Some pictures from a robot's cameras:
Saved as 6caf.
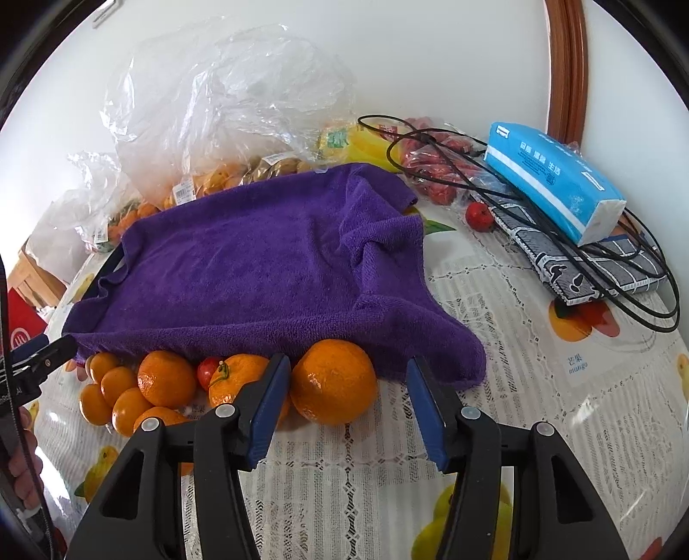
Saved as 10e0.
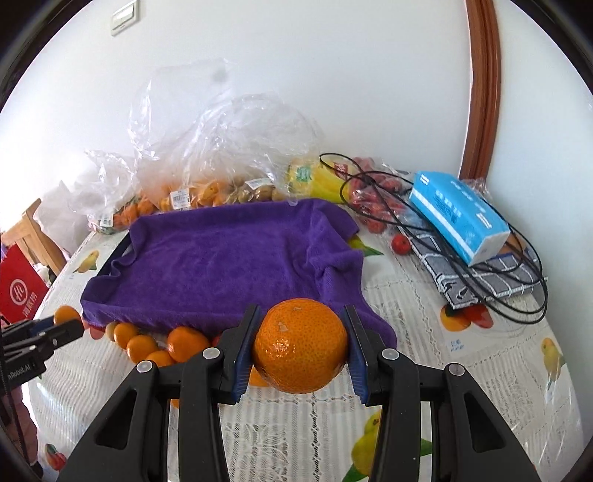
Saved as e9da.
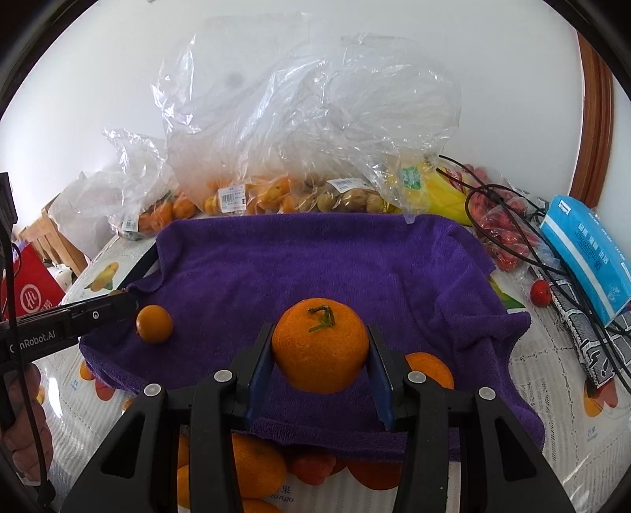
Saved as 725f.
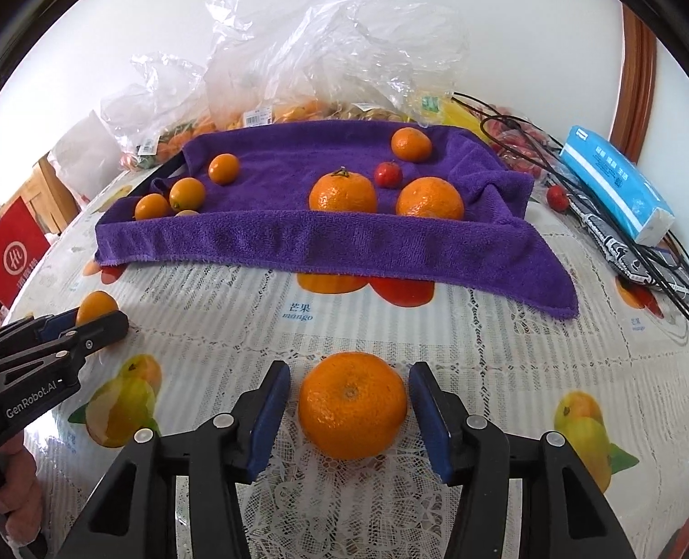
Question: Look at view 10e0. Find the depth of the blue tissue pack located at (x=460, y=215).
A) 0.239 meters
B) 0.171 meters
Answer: A) 0.239 meters

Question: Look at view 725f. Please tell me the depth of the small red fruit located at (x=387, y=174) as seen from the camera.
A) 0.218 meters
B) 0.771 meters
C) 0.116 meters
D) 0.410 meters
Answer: A) 0.218 meters

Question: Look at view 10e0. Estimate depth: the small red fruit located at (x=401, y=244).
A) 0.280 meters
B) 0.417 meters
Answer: A) 0.280 meters

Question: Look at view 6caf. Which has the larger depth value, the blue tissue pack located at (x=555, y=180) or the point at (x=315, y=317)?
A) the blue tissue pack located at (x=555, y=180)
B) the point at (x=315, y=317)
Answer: A) the blue tissue pack located at (x=555, y=180)

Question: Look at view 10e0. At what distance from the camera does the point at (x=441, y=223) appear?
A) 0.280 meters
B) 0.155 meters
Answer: A) 0.280 meters

